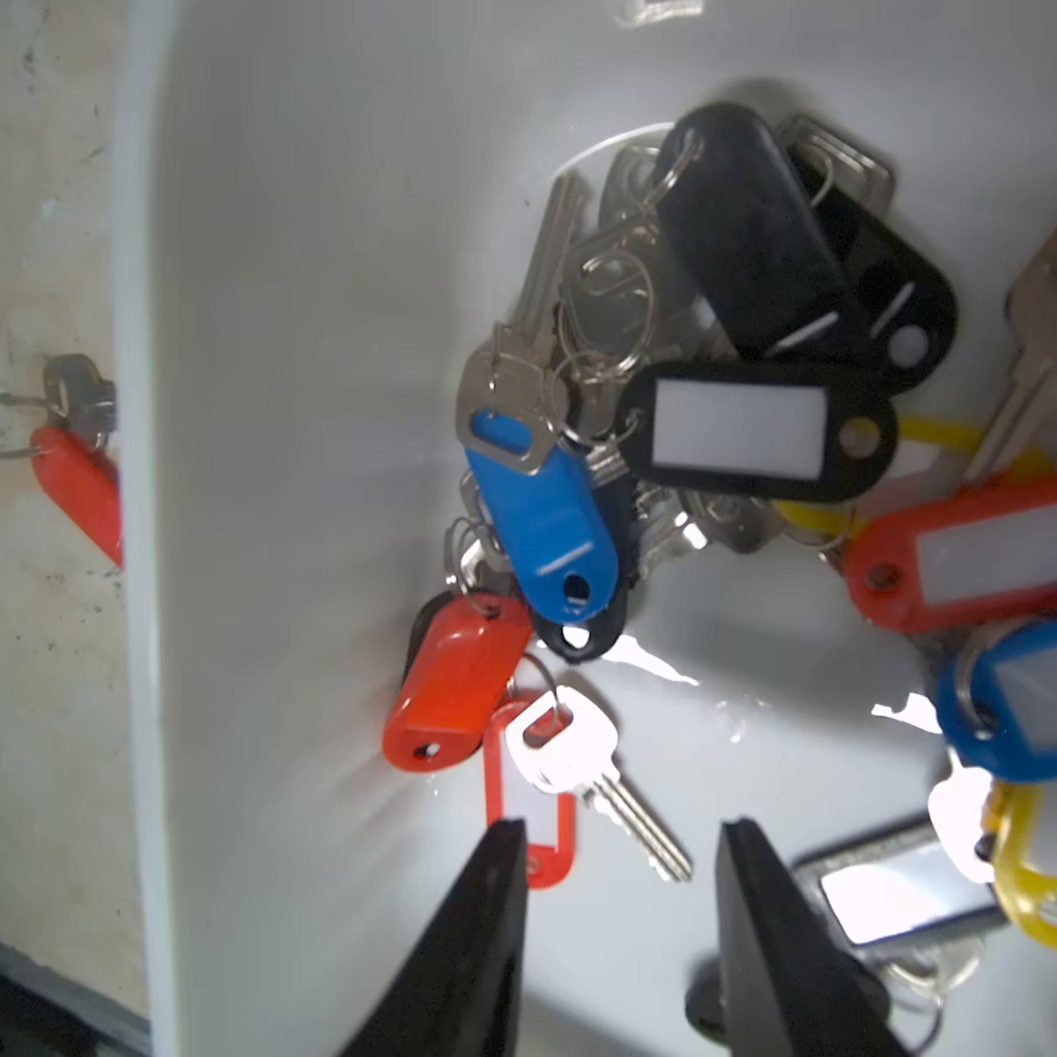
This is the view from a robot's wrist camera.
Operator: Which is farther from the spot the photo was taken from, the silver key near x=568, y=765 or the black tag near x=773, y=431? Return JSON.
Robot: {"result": "silver key"}
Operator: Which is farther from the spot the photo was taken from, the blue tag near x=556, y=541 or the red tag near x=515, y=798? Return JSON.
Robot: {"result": "red tag"}
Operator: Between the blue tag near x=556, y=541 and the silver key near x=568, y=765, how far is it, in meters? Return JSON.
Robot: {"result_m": 0.05}
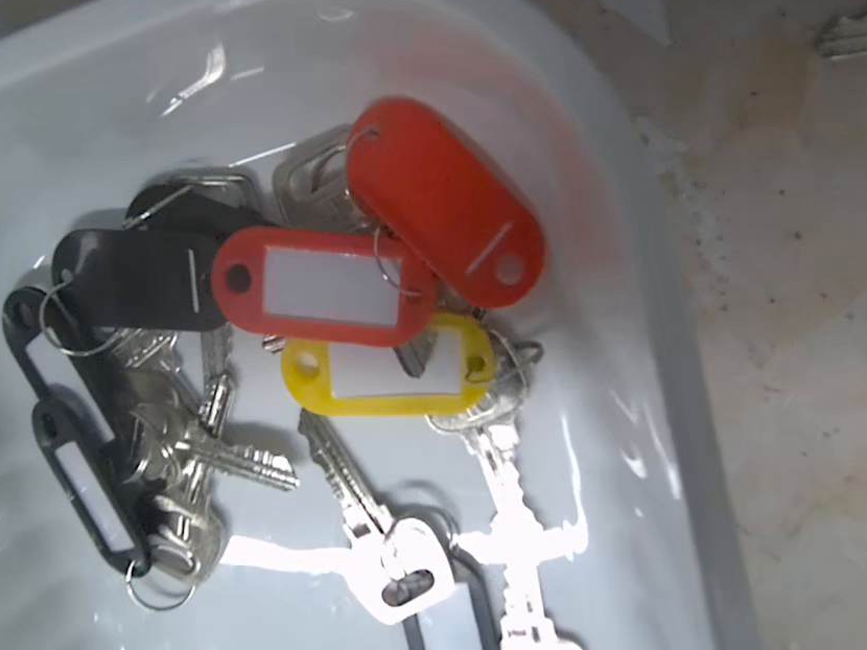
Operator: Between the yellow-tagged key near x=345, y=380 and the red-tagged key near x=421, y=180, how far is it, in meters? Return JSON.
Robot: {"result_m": 0.05}
